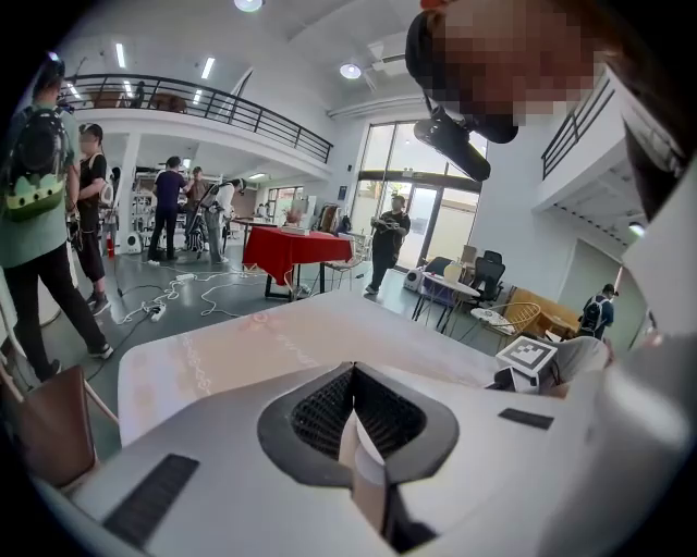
Q1. Tell which is farther away: the point at (265, 200) or the red-covered table near (293, 249).
A1. the point at (265, 200)

Q2. Does the point at (354, 143) appear closer to the camera than the point at (503, 282) in this picture?
A2. no

Q3. distance from camera to the point at (427, 275)?
A3. about 123cm

Q4. Please tell me the depth of the point at (227, 376) as seen from the camera.
A4. about 19cm

